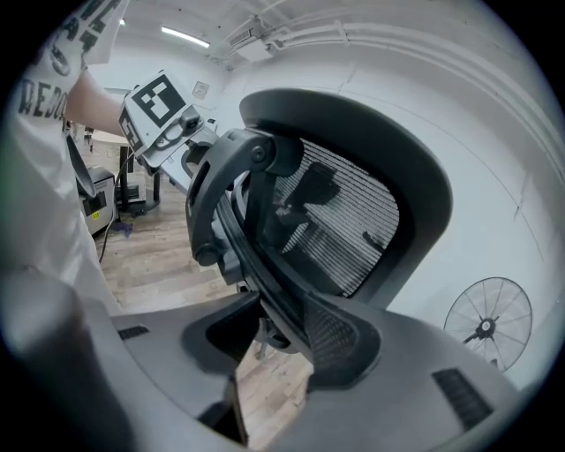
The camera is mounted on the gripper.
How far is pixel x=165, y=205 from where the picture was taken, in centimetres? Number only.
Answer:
124.7
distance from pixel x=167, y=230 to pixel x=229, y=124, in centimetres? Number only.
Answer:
296.8
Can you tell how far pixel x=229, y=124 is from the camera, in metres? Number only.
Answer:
2.646
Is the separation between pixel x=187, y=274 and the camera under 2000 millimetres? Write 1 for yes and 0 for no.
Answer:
1
